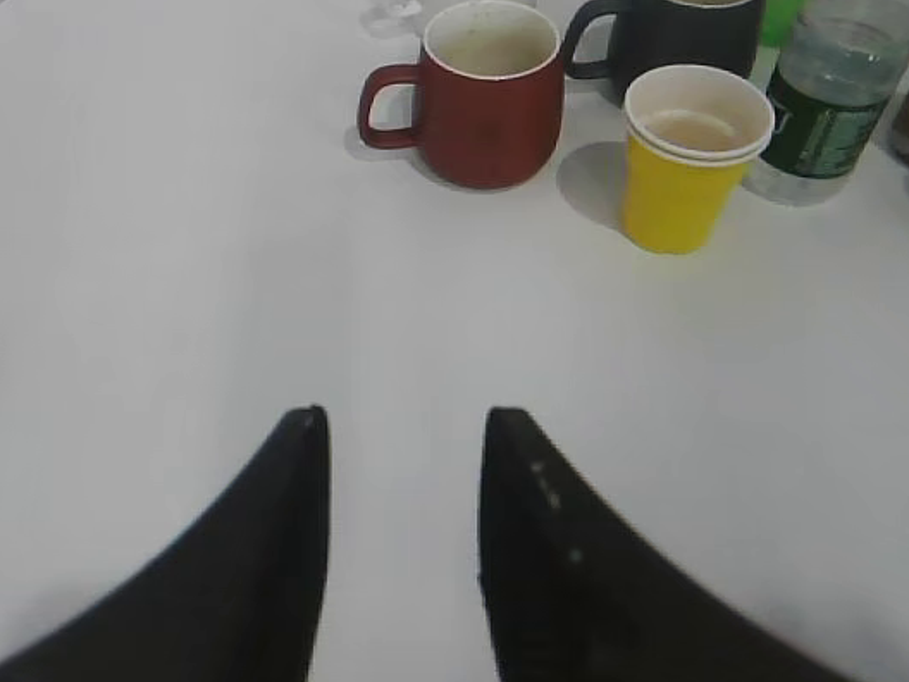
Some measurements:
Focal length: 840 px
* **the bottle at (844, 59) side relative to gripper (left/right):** Right
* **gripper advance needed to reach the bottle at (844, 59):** 13.2 inches
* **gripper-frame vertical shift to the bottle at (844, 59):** Up 0.4 inches
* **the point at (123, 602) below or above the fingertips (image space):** Below
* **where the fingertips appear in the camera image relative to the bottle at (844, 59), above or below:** Below
